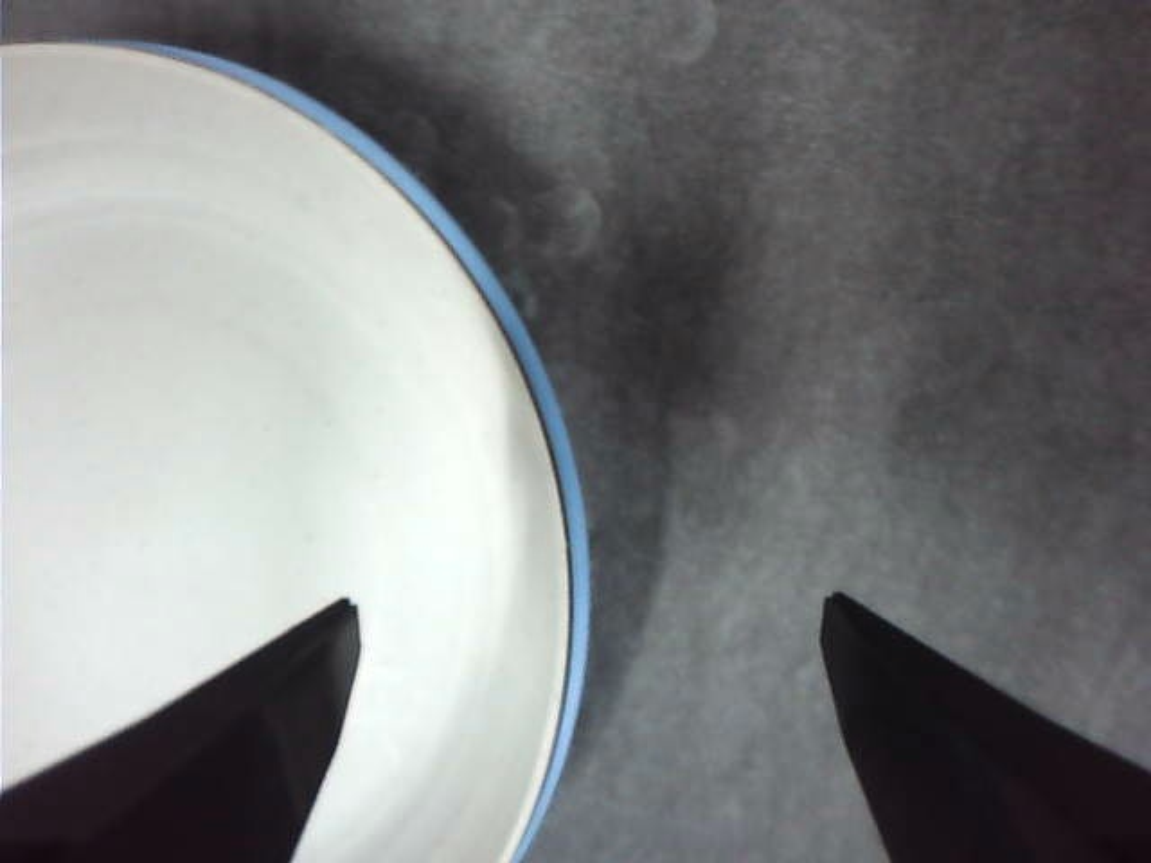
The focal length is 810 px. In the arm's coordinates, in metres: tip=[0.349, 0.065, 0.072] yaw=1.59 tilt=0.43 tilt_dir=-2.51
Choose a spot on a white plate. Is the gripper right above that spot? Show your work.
White plate: at (236, 414)
Going straight down, the gripper lands at: (648, 569)
Error right in the picture ~ -0.086 m
Error up in the picture ~ 0.030 m
Picture right, in the arm's axes = (cos(yaw), sin(yaw)) = (cos(1.59), sin(1.59)) = (-0.019, 1.000)
Picture up, in the arm's axes = (-sin(yaw), cos(yaw)) = (-1.000, -0.019)
Move = error right * picture right + error up * picture up = -0.086 * (-0.019, 1.000) + 0.030 * (-1.000, -0.019) = (-0.028, -0.087) m
Goal = tip + move = (0.349, 0.065) + (-0.028, -0.087) = (0.321, -0.022) m
Distance to move = sqrt((-0.028)**2 + (-0.087)**2) = 0.091 m
Lined up (within 0.02 m)? 0.091 >= 0.02, so no
